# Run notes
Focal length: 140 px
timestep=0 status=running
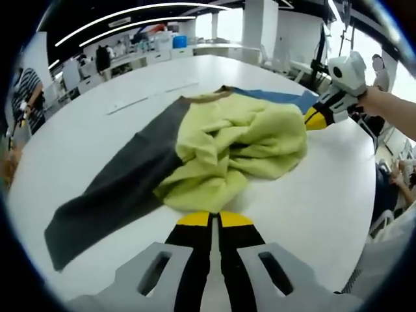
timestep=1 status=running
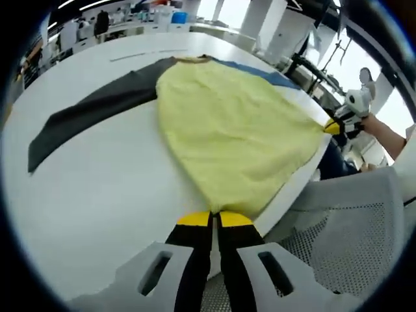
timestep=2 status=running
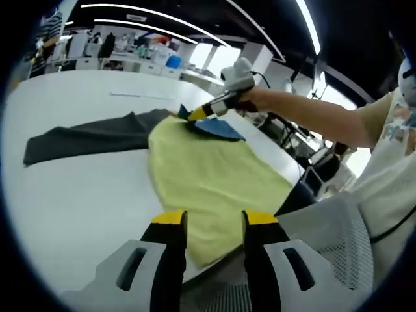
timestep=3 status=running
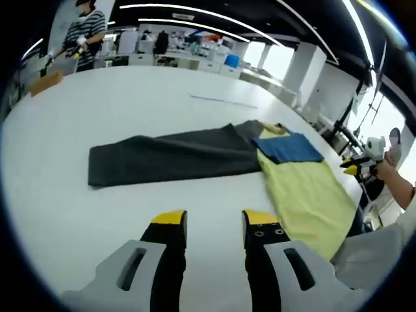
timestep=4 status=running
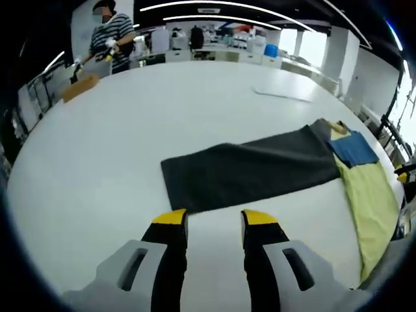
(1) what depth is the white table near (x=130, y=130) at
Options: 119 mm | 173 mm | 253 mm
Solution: 253 mm
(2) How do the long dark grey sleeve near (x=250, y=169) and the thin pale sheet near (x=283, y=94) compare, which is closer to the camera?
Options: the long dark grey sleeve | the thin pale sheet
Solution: the long dark grey sleeve
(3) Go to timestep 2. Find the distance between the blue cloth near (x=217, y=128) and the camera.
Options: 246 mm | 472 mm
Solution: 472 mm
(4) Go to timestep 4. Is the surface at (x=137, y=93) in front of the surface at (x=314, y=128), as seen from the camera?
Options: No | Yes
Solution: No
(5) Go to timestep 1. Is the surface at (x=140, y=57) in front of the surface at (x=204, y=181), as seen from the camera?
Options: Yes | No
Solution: No
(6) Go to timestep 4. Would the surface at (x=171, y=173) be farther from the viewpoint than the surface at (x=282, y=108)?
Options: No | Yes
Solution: No
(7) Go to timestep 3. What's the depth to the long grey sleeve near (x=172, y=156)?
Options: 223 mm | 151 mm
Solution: 223 mm
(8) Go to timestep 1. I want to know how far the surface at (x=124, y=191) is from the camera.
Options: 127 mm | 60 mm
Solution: 127 mm
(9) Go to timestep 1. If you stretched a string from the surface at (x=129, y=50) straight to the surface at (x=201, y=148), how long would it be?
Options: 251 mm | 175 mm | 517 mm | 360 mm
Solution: 517 mm
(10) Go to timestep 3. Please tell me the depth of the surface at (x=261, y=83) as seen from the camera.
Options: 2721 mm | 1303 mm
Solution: 2721 mm
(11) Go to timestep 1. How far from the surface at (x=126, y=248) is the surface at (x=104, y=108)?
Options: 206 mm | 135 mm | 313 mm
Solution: 206 mm
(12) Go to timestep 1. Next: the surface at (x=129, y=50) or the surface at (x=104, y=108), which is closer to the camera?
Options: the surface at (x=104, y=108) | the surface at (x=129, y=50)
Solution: the surface at (x=104, y=108)
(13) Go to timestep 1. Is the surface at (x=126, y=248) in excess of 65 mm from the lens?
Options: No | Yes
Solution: Yes
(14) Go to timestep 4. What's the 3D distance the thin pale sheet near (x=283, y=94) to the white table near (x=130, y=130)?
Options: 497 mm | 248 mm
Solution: 497 mm
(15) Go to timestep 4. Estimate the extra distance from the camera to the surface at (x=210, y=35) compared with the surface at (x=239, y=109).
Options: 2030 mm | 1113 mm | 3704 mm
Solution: 3704 mm
